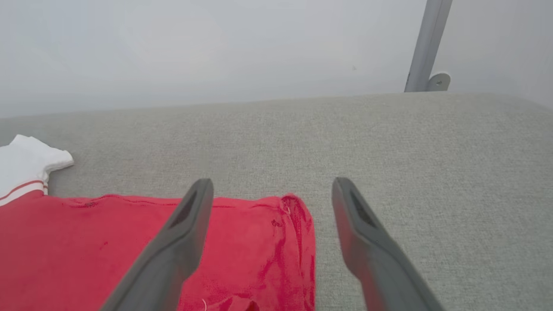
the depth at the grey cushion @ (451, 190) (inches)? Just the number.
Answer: 11.4
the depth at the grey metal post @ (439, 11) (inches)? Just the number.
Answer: 20.2
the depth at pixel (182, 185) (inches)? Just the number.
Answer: 12.0
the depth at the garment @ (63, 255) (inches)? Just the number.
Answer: 10.1
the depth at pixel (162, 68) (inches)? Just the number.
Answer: 21.6
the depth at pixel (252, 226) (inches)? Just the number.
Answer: 10.3
